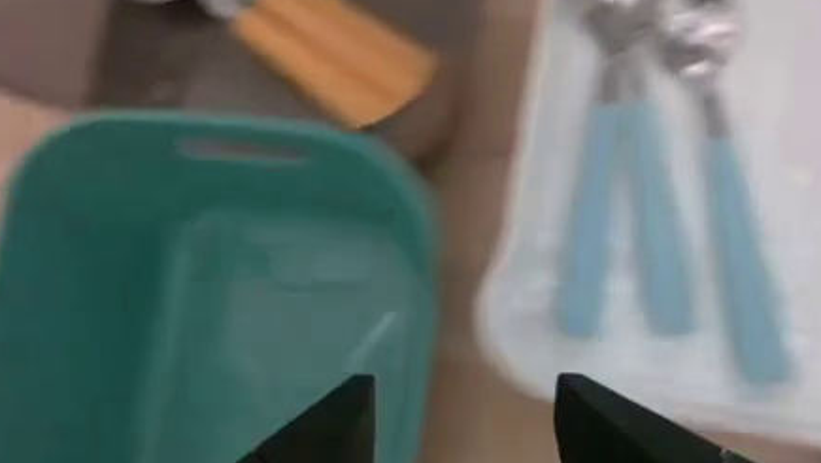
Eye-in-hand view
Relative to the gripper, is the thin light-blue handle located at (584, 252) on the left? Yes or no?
No
